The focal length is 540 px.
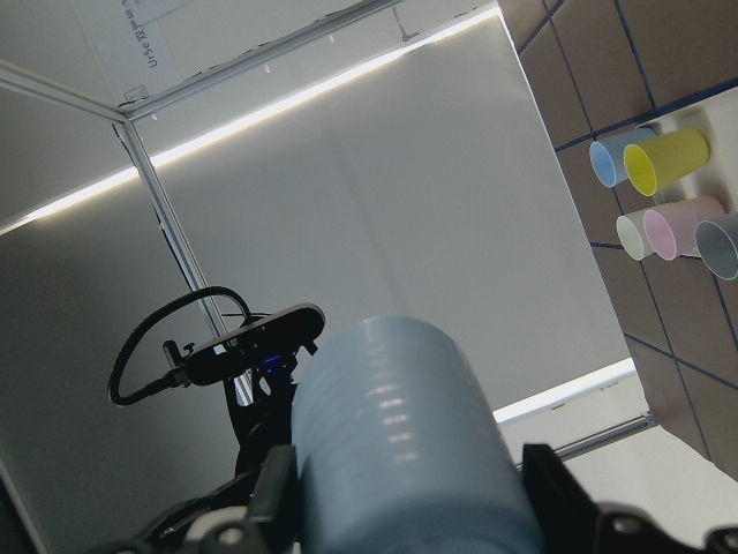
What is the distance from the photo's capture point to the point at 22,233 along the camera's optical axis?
2.451 metres

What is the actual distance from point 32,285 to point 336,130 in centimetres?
157.6

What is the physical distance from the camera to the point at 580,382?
8.155 ft

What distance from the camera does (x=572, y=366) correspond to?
2.481 metres

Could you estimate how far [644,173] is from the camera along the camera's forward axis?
745 millimetres

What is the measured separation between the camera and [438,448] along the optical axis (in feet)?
0.432

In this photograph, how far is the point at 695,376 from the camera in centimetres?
101.1

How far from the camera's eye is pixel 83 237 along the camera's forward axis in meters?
2.440

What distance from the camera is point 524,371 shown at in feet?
8.175

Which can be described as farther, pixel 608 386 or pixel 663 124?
pixel 608 386

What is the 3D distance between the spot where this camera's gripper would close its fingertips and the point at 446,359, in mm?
35

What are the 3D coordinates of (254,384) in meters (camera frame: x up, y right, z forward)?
(-0.064, -0.070, 0.319)

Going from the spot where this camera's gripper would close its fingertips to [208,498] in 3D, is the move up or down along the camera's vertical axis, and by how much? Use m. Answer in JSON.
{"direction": "down", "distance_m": 0.043}

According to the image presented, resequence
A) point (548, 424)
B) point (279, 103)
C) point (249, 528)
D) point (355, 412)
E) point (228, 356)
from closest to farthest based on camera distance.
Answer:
1. point (249, 528)
2. point (355, 412)
3. point (228, 356)
4. point (279, 103)
5. point (548, 424)

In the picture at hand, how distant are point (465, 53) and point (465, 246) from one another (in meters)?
0.831

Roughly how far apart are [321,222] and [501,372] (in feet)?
3.550

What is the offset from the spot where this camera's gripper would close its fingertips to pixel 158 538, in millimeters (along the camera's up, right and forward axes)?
(-49, -98, 57)

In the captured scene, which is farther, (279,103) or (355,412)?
(279,103)

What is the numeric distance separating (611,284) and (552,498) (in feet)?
4.034

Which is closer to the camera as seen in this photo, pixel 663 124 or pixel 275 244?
pixel 663 124

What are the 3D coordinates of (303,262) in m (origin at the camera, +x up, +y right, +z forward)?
(0.067, -0.309, 2.453)

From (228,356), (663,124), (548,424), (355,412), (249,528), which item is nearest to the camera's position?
(249,528)

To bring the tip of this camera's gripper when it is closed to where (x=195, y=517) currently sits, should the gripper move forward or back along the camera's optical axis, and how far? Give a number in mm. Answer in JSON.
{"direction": "forward", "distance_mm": 72}

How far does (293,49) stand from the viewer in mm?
1254

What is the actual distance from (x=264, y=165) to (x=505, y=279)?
1202 mm

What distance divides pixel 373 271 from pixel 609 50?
167.8cm

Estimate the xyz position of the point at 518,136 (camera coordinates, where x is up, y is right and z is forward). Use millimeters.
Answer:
(614, 642, 2346)
